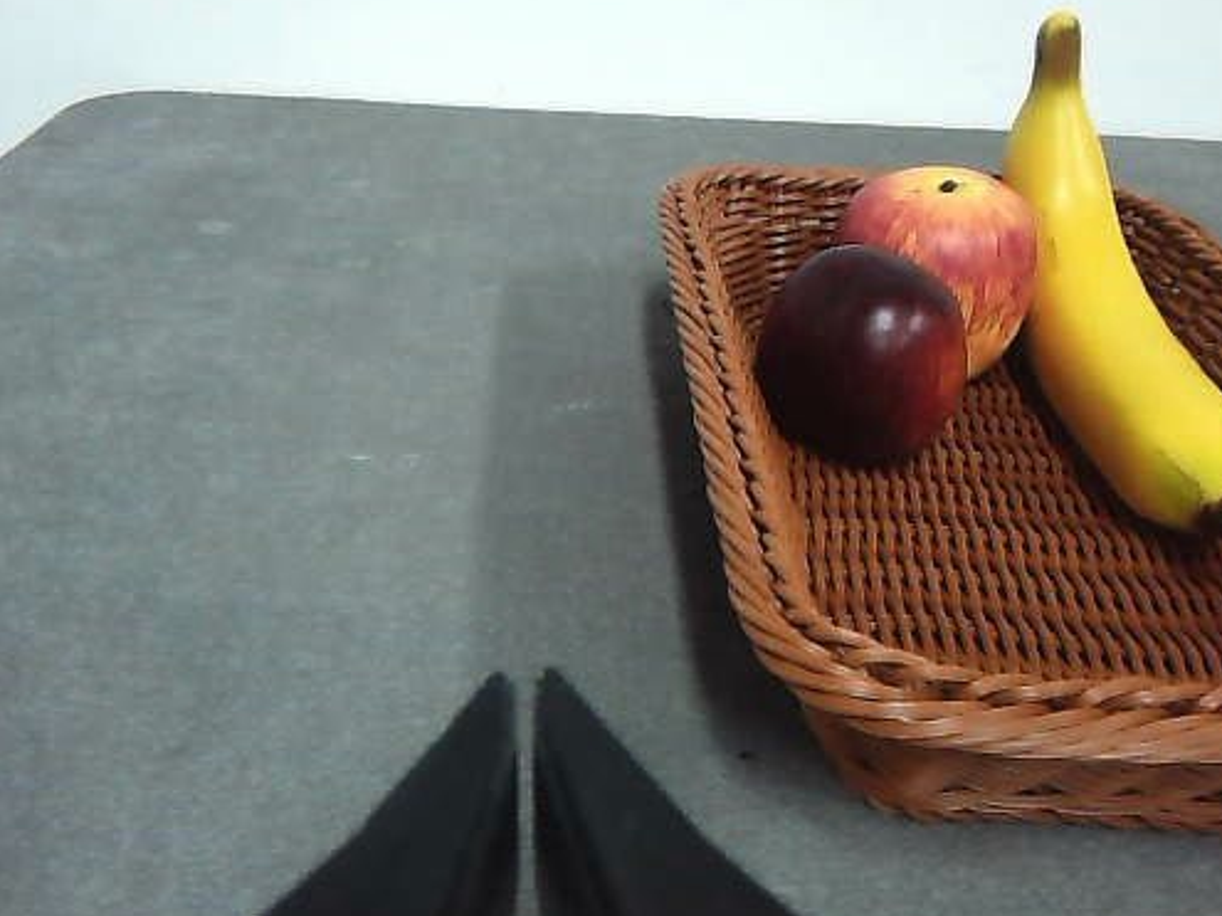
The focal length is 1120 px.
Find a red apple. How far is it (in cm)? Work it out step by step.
Position in the image: (949, 218)
Edge pixels: (887, 175), (1023, 314)
Size in pixels = sqrt((1023 - 887)**2 + (314 - 175)**2) = 194 px
Real size ~ 6.5 cm
Distance = focal length * real size / size in pixels = 1120 * 6.5 / 194 = 37.5 cm
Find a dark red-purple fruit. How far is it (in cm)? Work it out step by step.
Position in the image: (862, 361)
Edge pixels: (831, 454), (897, 255)
Size in pixels = sqrt((897 - 831)**2 + (454 - 255)**2) = 210 px
Real size ~ 6.4 cm
Distance = focal length * real size / size in pixels = 1120 * 6.4 / 210 = 34.1 cm
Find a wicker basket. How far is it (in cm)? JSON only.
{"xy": [998, 645], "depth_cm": 29.2}
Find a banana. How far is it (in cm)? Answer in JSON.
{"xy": [1136, 398], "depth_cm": 33.2}
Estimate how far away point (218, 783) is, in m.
0.25
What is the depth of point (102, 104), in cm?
68.0
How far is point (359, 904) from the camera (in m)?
0.08
